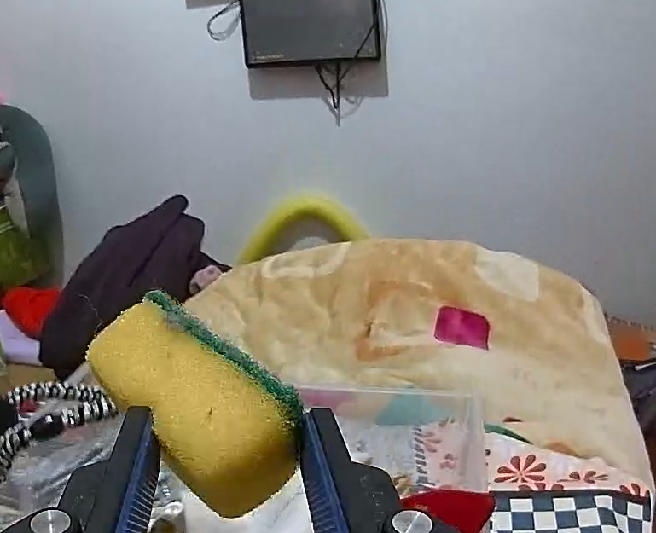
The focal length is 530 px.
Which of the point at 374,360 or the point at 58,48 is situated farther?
the point at 58,48

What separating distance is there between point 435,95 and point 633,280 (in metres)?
0.90

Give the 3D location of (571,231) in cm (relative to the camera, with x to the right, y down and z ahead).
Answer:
(78.4, -11.8, 156.3)

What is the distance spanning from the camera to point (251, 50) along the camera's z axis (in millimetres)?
1442

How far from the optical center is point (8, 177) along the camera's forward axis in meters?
1.56

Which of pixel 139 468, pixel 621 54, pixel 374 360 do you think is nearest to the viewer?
pixel 139 468

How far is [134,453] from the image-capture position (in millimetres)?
92

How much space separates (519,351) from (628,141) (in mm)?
1109

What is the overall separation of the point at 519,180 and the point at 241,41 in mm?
939

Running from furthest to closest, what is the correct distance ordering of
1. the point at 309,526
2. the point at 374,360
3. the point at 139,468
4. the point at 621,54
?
the point at 621,54 → the point at 374,360 → the point at 309,526 → the point at 139,468

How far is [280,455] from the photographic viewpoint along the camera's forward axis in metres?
0.11

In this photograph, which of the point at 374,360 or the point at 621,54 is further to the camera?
the point at 621,54

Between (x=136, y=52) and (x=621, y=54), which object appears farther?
(x=136, y=52)

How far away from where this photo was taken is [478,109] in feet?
4.88

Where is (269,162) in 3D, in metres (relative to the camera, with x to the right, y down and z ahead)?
(-0.178, -0.325, 1.624)

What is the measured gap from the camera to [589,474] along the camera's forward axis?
338 mm

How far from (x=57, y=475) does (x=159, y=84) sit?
5.347ft

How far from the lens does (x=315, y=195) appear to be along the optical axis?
5.381 ft

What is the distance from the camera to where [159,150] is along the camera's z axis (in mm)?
1651

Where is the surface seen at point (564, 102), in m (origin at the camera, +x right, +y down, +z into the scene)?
(0.732, -0.491, 1.436)

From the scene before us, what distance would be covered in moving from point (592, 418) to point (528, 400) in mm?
93

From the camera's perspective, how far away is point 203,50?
60.13 inches

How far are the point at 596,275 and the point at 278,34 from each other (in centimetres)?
123.9
